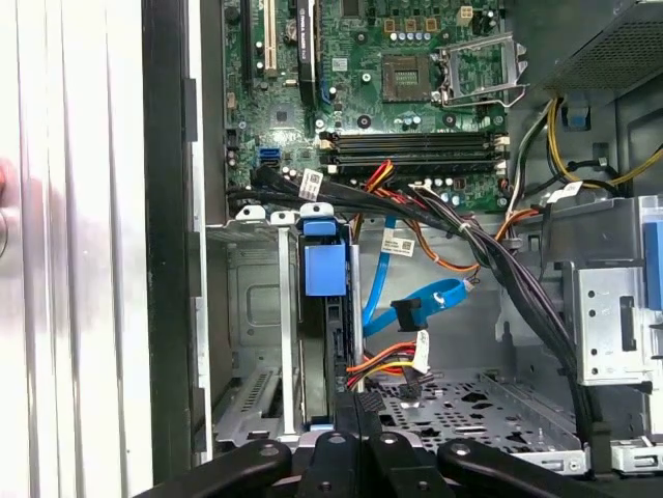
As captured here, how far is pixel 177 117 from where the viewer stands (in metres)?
0.196

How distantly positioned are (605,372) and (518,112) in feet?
0.818

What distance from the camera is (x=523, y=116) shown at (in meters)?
0.370

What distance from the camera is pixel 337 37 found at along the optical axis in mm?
359

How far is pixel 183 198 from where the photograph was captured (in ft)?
0.644

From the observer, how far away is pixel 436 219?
0.301 metres

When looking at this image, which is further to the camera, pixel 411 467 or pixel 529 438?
pixel 529 438

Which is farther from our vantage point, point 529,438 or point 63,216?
point 63,216

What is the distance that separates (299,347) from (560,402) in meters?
0.203

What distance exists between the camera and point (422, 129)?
358mm

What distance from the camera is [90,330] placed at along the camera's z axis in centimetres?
36.8

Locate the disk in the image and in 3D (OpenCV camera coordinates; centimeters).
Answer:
(322, 273), at (-0.3, 1.0, 21.4)

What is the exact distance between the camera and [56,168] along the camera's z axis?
36.9cm

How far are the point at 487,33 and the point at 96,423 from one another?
49.2 cm

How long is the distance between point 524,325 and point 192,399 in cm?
24.5

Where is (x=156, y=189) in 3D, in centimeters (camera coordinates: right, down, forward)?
(-8.2, -3.1, 19.5)

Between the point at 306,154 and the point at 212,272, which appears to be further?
the point at 306,154

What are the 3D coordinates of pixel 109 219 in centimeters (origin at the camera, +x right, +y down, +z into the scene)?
(-19.9, -3.1, 37.0)
